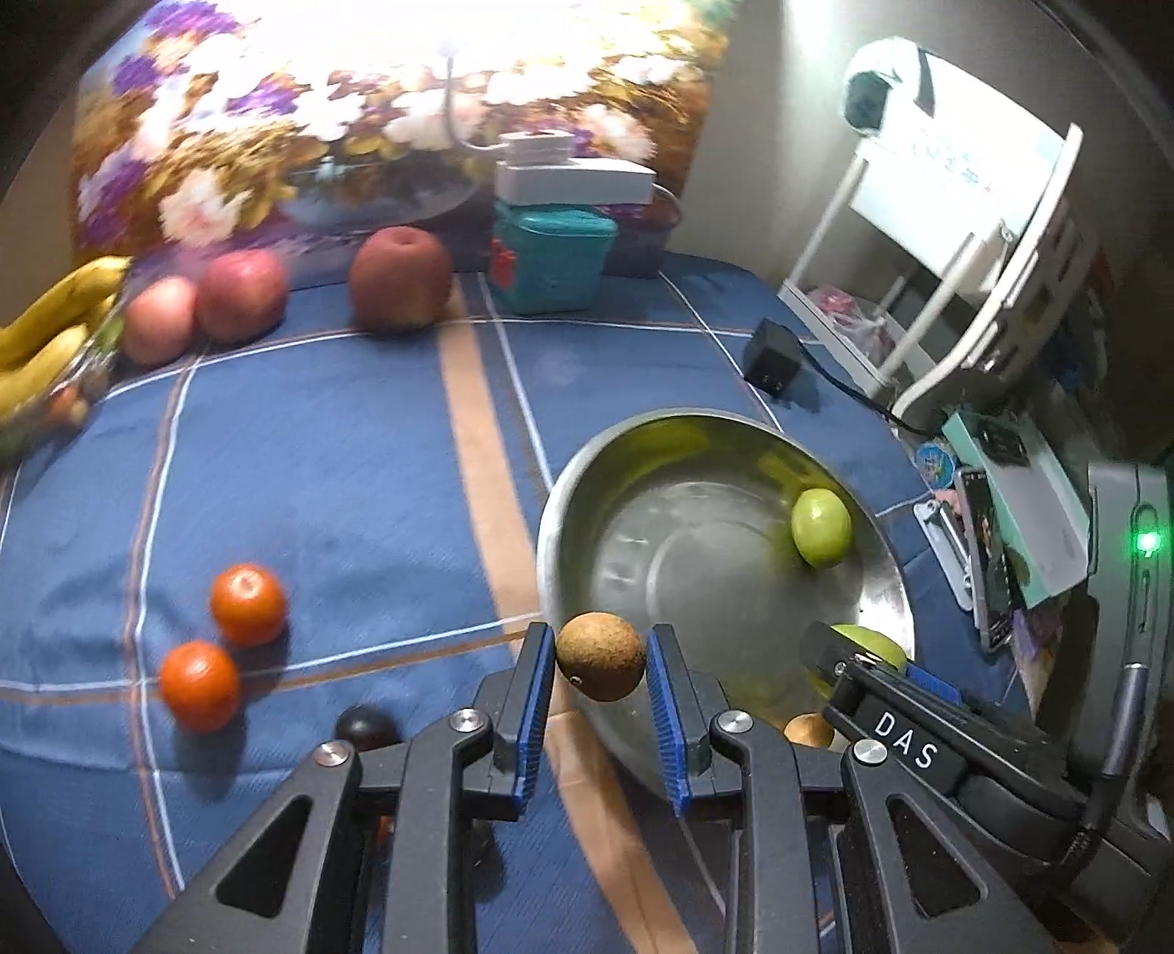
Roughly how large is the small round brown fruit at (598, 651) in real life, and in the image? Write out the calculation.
True size ≈ 2.7 cm
Edges: (568, 621), (636, 689)
Size in the image = √((636 - 568)² + (689 - 621)²) = 96 px
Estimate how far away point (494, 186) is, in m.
0.30
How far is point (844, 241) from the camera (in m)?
0.54
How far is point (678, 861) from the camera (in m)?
0.16
